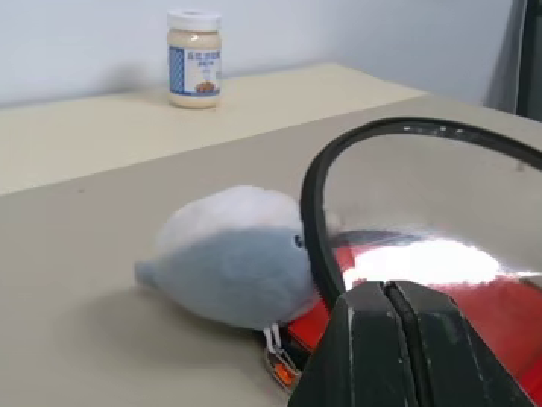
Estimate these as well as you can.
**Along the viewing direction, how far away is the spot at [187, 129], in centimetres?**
~62.7 cm

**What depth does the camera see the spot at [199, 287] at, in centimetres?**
~28.6 cm

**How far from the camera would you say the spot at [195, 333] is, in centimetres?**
~31.2 cm

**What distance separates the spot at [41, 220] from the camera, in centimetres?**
~42.6 cm

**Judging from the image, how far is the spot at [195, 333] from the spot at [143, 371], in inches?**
~1.4 in

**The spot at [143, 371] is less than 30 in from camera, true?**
yes

